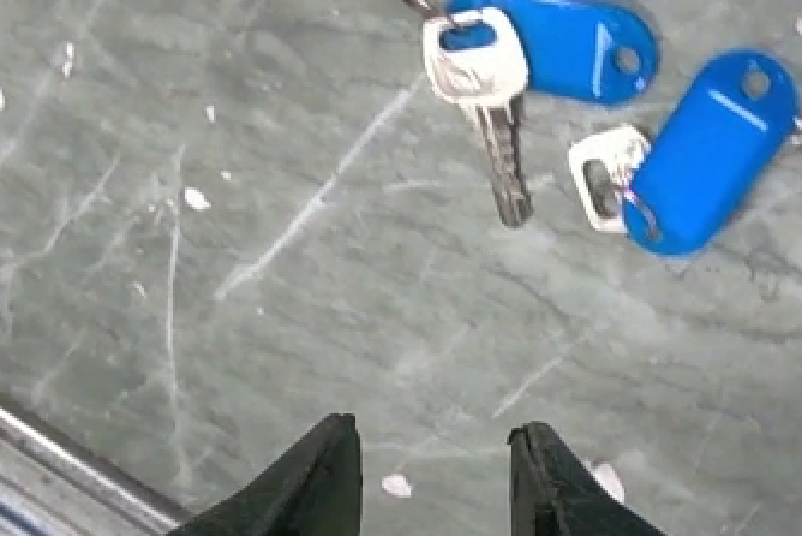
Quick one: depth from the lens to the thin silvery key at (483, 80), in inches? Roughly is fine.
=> Around 9 inches
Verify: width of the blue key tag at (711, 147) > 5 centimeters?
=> Nope
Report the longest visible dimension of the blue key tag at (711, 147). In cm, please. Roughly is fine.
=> Around 5 centimeters
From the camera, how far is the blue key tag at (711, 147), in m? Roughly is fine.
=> Around 0.20 meters
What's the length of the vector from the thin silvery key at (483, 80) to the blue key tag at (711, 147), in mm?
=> Around 54 millimeters
